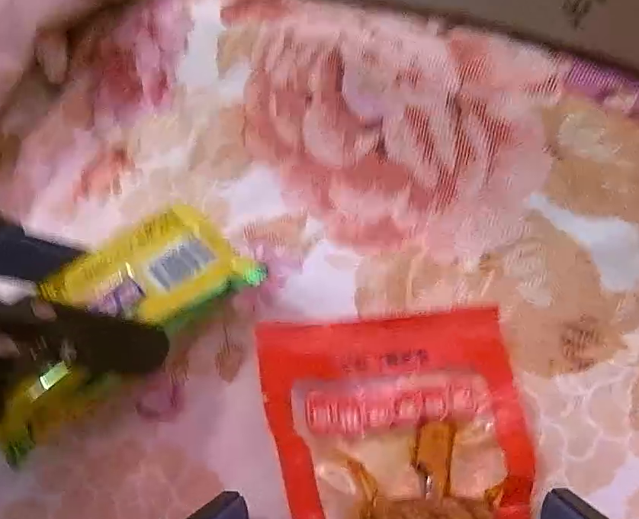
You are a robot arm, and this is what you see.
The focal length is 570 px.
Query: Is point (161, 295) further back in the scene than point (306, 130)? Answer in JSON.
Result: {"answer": false}
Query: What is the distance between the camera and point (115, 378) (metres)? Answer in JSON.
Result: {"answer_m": 0.18}
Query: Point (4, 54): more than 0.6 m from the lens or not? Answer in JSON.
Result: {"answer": false}
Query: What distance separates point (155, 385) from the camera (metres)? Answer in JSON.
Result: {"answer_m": 0.19}
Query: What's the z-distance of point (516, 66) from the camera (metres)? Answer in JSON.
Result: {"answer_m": 0.20}
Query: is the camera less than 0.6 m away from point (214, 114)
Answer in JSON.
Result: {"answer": true}
